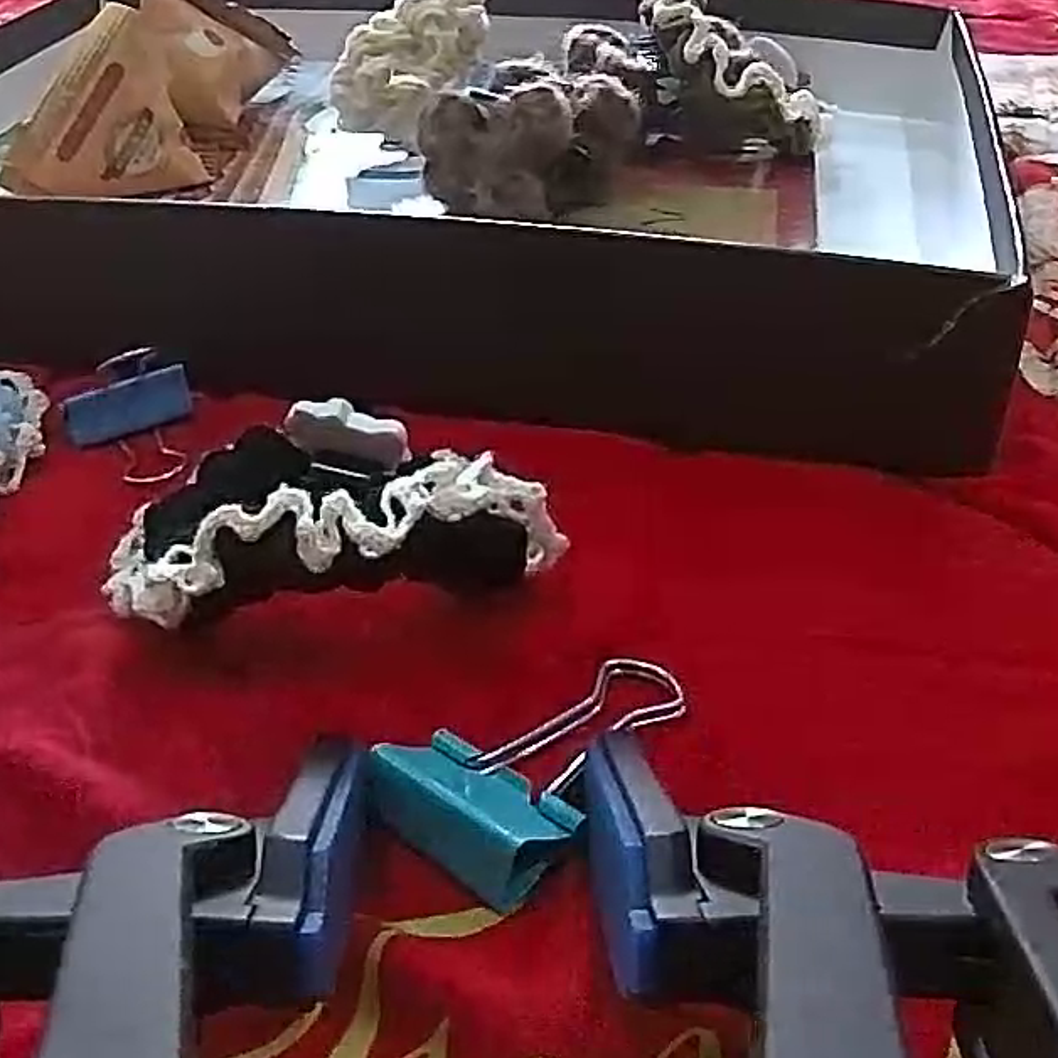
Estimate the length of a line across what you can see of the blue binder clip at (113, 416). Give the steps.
Actual size ≈ 2.6 cm
Edges: (63, 416), (187, 416)
Apparent size = 187 - 63 = 124 px
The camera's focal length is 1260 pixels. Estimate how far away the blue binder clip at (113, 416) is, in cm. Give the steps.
Distance from the camera = focal length × actual size / apparent size = 1260 × 2.6 / 124 = 26.4 cm
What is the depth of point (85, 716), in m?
0.18
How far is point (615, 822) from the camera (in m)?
0.12
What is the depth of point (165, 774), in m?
0.17
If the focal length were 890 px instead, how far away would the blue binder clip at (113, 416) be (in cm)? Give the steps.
Distance from the camera = focal length × actual size / apparent size = 890 × 2.6 / 124 = 18.7 cm
